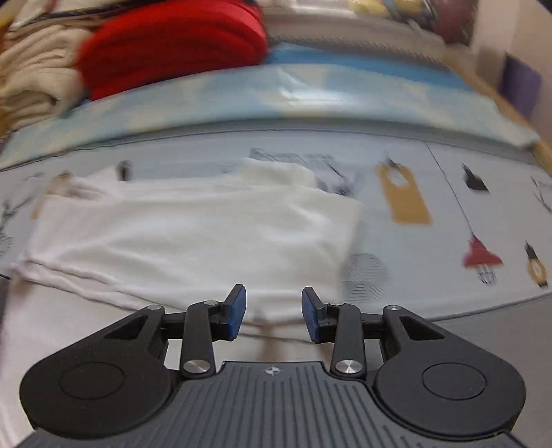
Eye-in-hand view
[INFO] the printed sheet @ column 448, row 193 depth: 35.0 cm
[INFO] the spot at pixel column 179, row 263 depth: 28.3 cm
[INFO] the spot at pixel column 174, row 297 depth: 25.5 cm
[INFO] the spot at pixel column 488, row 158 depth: 41.3 cm
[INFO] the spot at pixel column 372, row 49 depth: 87.5 cm
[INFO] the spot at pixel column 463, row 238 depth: 29.6 cm
